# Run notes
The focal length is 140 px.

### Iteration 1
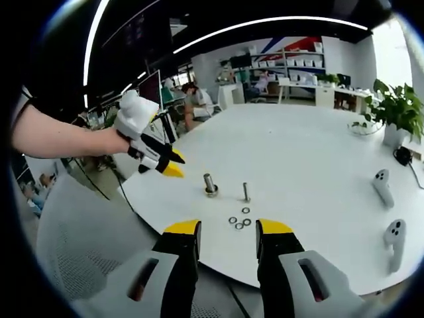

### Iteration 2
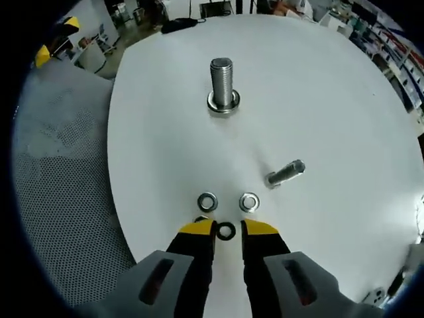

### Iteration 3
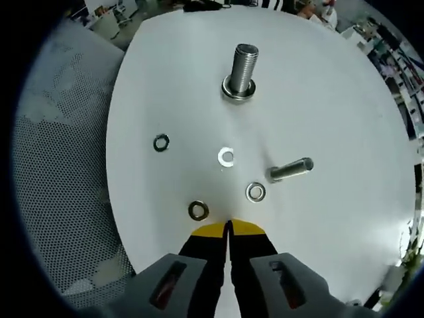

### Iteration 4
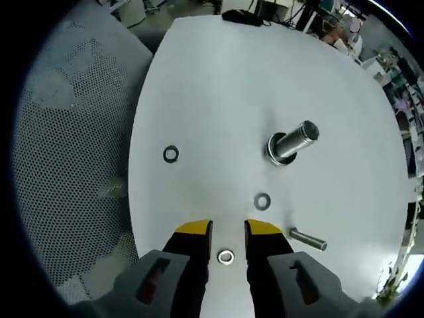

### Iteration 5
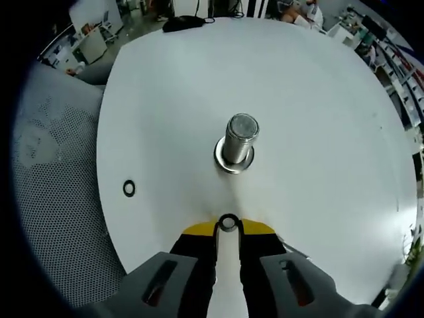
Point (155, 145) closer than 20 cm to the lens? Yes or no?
yes
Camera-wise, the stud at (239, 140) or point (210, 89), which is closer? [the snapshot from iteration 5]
Should be the stud at (239, 140).
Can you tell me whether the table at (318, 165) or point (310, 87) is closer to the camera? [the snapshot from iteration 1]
The table at (318, 165) is in front.
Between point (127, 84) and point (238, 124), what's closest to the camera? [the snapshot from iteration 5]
point (238, 124)
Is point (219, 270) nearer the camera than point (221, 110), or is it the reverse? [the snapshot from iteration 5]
Closer: point (219, 270)
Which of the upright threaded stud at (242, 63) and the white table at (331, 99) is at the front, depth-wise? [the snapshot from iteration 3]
The upright threaded stud sits closer.
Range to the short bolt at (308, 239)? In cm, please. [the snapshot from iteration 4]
It's 10.0 cm away.
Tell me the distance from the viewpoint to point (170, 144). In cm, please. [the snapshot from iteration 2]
Estimated at 15.2 cm.
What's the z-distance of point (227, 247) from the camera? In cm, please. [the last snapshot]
Roughly 12.1 cm from the viewpoint.
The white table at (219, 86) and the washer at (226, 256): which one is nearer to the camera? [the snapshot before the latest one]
Looks like the washer.
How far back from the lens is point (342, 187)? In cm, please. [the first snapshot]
28.0 cm from the camera.
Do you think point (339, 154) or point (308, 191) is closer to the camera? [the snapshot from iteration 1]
Point (308, 191) is nearer.
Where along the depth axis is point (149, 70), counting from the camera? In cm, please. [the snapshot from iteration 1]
74.0 cm.
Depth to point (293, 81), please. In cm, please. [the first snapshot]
Estimated at 412.8 cm.
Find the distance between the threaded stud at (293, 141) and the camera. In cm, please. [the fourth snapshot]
That's 11.0 cm.
